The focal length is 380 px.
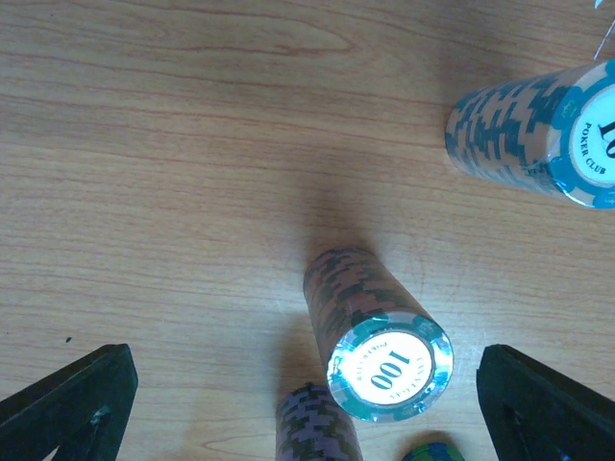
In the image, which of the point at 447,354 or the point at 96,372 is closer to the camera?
the point at 96,372

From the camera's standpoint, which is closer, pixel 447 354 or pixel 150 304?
pixel 447 354

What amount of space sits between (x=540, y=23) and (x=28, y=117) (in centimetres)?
21.4

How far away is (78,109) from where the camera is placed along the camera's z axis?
0.152 m

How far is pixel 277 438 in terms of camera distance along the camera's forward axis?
0.177m

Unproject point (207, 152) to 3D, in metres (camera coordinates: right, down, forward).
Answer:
(-0.041, -0.034, 0.160)

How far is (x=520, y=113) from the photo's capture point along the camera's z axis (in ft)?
0.365

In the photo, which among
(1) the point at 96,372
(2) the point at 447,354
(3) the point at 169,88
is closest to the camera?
(1) the point at 96,372

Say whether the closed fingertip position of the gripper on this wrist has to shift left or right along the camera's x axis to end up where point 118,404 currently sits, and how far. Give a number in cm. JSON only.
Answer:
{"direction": "left", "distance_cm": 4.4}

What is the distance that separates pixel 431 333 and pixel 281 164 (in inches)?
3.62

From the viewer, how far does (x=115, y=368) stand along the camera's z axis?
86 millimetres

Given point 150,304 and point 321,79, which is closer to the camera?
point 321,79

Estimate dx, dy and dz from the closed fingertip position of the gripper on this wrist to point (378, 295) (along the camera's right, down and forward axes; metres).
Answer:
(0.023, -0.014, 0.025)

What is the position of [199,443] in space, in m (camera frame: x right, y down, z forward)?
(-0.055, 0.111, 0.196)

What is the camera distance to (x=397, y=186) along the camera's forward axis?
0.552 ft

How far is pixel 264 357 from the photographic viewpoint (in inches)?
7.33

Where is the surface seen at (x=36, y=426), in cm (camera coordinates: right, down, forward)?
(-4.5, 3.3, 6.2)

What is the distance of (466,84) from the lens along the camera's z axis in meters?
0.159

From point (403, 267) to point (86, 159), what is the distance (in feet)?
0.485

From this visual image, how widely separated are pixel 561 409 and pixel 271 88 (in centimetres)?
14.0

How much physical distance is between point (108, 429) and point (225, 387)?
111 mm

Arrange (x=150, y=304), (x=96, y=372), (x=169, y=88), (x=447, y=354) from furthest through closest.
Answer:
(x=150, y=304) > (x=169, y=88) > (x=447, y=354) > (x=96, y=372)

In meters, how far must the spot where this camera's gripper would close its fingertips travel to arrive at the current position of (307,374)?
0.102

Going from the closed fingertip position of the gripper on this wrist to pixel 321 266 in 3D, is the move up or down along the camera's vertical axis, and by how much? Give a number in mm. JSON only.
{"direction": "up", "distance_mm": 20}

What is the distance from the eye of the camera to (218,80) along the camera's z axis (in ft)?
0.501

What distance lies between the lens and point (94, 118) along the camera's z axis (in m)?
0.153

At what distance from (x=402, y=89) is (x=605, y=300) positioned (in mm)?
150
